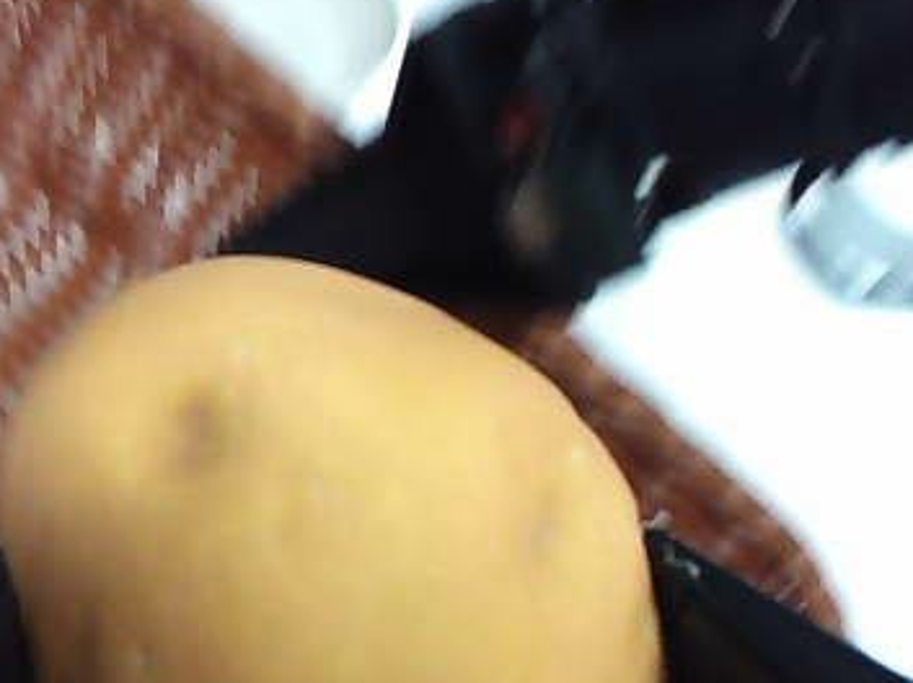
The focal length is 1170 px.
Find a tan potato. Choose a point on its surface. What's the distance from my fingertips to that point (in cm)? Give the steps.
Where the fingertips would meet: at (342, 572), depth ≈ 13.3 cm
Tan potato: at (327, 552), depth ≈ 9.5 cm
Ahead = object depth - fingertip depth = 9.5 - 13.3 = -3.8 cm
Right of the fingertips ≈ -0.1 cm
Down from the fingertips ≈ -0.9 cm
Distance = sqrt(ahead^2 + right^2 + down^2) = sqrt((-3.8)^2 + (-0.1)^2 + (-0.9)^2) = 3.9 cm
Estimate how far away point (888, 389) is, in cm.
50.4
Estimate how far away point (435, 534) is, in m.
0.096
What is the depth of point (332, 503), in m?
0.096
